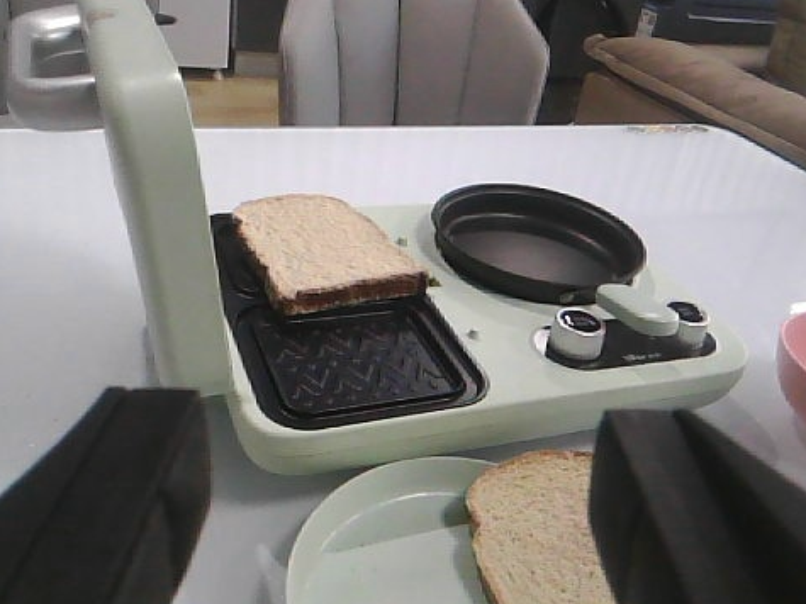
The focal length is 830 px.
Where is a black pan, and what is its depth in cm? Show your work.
Position in the image: (533, 245)
Opposite edges: (432, 218), (639, 270)
Apparent size = √((639 - 432)² + (270 - 218)²) = 213 px
Real size ≈ 15.8 cm
Distance from the camera = focal length · real size / apparent size = 830 · 15.8 / 213 = 61.6 cm
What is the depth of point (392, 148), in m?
0.960
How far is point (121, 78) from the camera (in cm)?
32.6
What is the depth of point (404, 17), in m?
1.474
